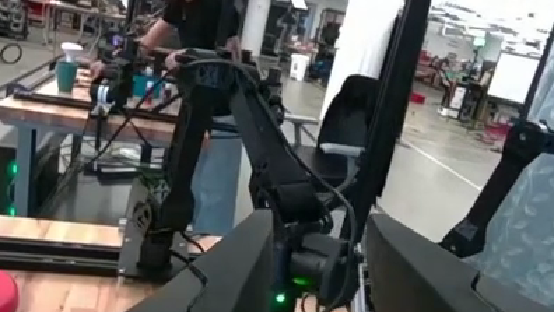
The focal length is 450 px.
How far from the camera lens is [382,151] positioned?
2.719 feet

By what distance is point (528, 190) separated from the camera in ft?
7.536

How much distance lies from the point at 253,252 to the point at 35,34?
6.116m

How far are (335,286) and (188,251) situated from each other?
434 millimetres

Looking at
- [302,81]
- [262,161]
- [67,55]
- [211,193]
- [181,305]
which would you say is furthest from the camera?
[302,81]

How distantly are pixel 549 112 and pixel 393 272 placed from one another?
257.7cm

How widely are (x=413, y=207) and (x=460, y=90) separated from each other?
222.2cm

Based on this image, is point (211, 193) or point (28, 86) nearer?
point (28, 86)

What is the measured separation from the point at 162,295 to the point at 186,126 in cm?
66.5

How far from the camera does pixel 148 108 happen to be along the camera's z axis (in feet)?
6.417

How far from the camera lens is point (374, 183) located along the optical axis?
845mm

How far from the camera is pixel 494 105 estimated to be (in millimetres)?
5349

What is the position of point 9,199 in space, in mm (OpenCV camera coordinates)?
(-1268, 206, 2137)

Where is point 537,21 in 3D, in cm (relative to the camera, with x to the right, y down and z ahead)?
(264.5, -136.0, 455.4)

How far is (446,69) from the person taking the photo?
5.361 metres

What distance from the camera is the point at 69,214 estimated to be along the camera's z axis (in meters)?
2.453

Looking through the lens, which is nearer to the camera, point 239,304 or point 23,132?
point 239,304

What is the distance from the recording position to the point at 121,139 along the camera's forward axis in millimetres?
1777

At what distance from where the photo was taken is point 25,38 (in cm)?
532.9

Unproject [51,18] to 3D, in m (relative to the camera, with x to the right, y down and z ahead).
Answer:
(-2.621, -1.589, 5.257)

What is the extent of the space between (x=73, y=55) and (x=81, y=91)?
0.648 ft

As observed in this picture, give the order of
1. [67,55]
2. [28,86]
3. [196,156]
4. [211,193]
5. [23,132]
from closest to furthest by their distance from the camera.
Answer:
[196,156] → [23,132] → [28,86] → [67,55] → [211,193]

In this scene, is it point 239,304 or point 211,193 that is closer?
point 239,304
